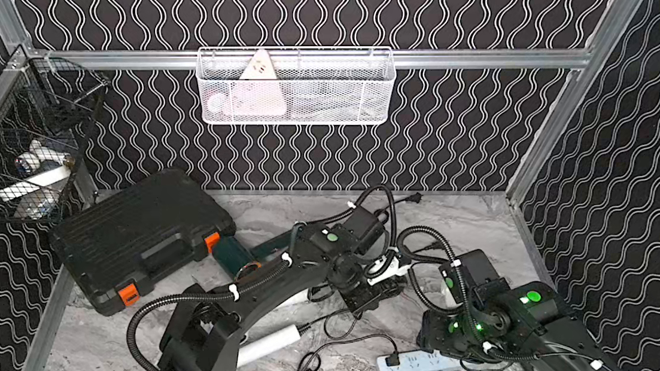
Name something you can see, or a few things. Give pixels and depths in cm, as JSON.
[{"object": "black plastic tool case", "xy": [117, 246], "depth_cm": 102.9}, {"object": "black wire basket", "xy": [21, 164], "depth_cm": 85.2}, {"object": "pink triangular card", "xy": [258, 88], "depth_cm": 93.3}, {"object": "white items in basket", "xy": [46, 172], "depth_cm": 77.9}]
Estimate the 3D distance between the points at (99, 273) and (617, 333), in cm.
106.3
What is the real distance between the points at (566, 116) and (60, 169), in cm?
109.7
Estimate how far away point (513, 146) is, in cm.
115.0
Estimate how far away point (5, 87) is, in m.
0.866
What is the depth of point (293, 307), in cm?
100.2
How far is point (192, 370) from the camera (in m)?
0.561
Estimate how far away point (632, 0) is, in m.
0.843
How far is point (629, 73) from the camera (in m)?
0.866
